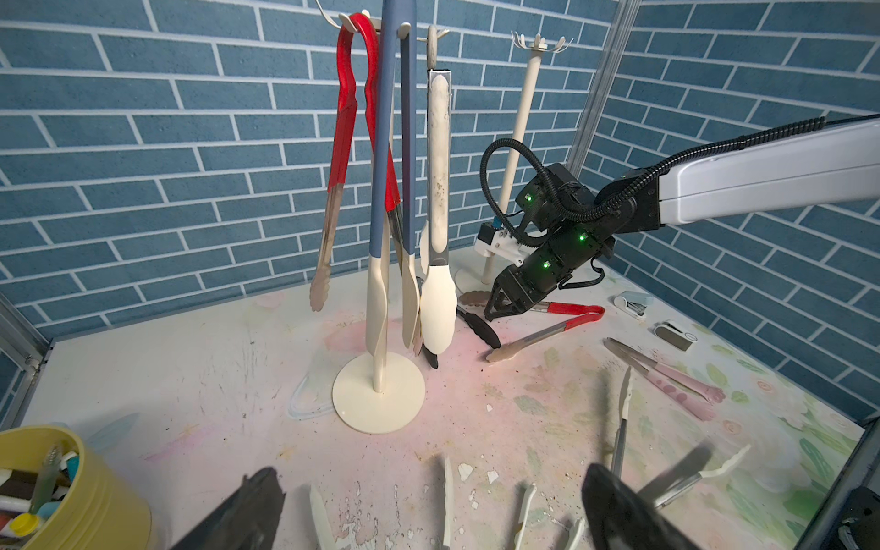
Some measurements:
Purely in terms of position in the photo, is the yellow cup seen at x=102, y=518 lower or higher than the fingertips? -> lower
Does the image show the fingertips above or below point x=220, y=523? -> above
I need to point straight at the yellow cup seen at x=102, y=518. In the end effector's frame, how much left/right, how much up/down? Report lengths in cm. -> left: 25; down: 16
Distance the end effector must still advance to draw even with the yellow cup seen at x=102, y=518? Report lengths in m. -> 0.08
